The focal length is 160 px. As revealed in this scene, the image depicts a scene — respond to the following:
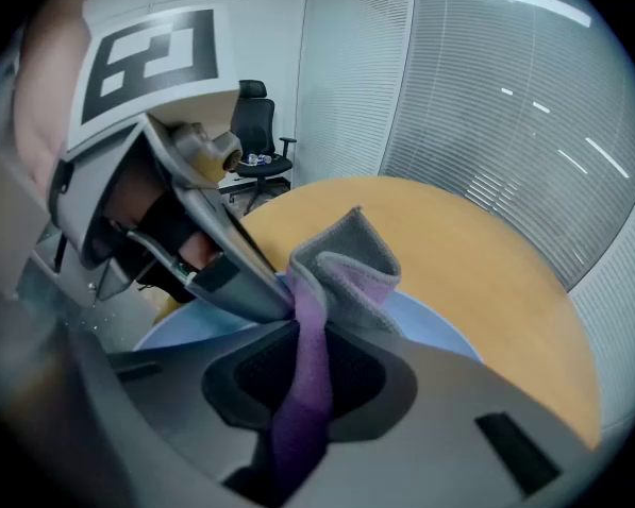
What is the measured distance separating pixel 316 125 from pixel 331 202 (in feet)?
4.069

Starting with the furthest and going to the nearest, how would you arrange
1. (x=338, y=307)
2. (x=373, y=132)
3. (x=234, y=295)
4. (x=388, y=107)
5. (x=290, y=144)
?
(x=290, y=144) > (x=373, y=132) > (x=388, y=107) > (x=338, y=307) > (x=234, y=295)

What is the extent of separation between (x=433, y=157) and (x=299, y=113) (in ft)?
4.223

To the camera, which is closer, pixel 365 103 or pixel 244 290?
pixel 244 290

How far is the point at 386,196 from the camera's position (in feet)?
1.049

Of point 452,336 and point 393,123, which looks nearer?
point 452,336

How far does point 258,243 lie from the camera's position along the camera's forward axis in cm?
18.8

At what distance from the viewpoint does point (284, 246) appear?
0.625 feet

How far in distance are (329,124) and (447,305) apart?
129.3cm

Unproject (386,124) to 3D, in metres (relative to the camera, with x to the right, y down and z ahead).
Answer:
(0.360, -0.661, 0.642)

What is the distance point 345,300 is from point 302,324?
3.2 centimetres

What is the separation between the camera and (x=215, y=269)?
0.065 metres

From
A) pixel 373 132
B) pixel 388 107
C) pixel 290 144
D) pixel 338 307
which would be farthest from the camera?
pixel 290 144

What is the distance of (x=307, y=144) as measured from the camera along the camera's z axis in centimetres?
126.5

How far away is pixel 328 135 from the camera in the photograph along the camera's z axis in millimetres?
1021

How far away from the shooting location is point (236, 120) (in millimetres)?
1100

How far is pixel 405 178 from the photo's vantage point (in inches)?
27.82

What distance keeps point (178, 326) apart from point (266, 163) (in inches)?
58.46

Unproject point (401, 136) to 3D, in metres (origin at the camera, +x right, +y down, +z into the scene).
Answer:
(0.423, -0.581, 0.628)

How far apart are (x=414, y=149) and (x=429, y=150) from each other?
76 mm

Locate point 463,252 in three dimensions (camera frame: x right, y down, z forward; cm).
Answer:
(23.8, 0.0, 20.9)

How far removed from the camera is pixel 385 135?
674mm
